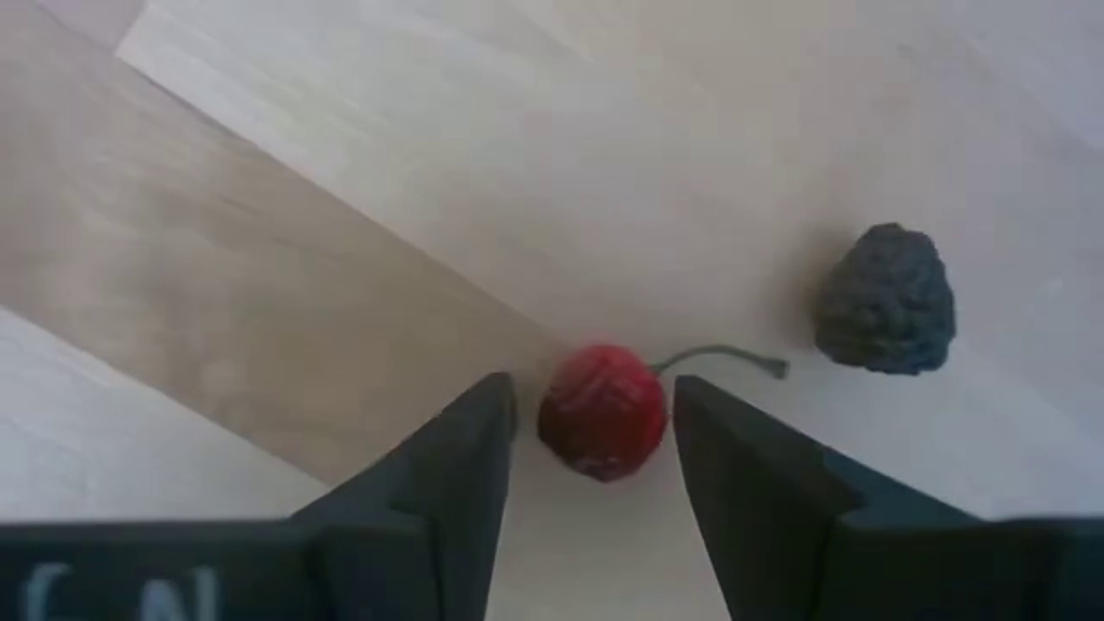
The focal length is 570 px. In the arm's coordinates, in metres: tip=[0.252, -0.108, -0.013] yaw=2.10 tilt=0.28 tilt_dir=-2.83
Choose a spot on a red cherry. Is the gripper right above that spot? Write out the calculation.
Red cherry: pixel (602, 411)
Going straight down, the gripper lands at: (605, 405)
Error right in the picture ≈ -0.002 m
Error up in the picture ≈ 0.001 m
Picture right, in the arm's axes = (cos(yaw), sin(yaw)) = (cos(2.10), sin(2.10)) = (-0.505, 0.863)
Picture up, in the arm's axes = (-sin(yaw), cos(yaw)) = (-0.863, -0.505)
Move = error right · picture right + error up · picture up = -0.002 · (-0.505, 0.863) + 0.001 · (-0.863, -0.505) = (0.000, -0.002) m
New position = tip + move = (0.252, -0.108) + (0.000, -0.002) = (0.252, -0.110) m
Length of the move = √(0.000² + (-0.002)²) = 0.002 m
Lined up (within 0.02 m)? 0.002 < 0.02, so yes
